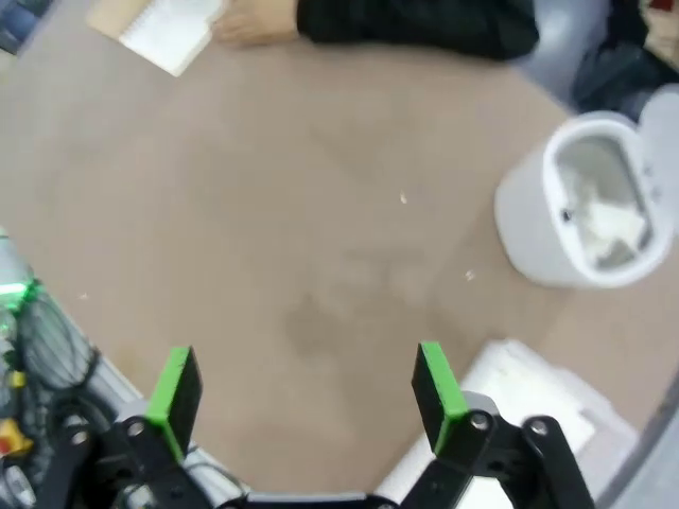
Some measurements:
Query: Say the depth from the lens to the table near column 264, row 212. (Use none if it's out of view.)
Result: 41.8 cm
